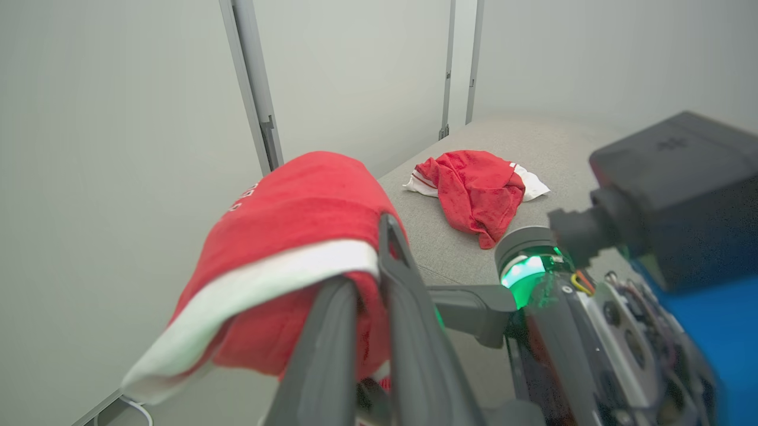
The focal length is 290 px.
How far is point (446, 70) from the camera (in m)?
1.428
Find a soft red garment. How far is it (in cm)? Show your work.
Position in the image: (475, 179)
Endpoints: (444, 212), (513, 169)
Size in pixels = √((513 - 444)² + (212 - 169)²) = 81 px
Actual size ≈ 13.4 cm
Depth = focal length × actual size / size in pixels = 290 × 13.4 / 81 = 48.0 cm
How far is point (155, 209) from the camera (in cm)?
55.5
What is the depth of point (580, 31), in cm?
108.9
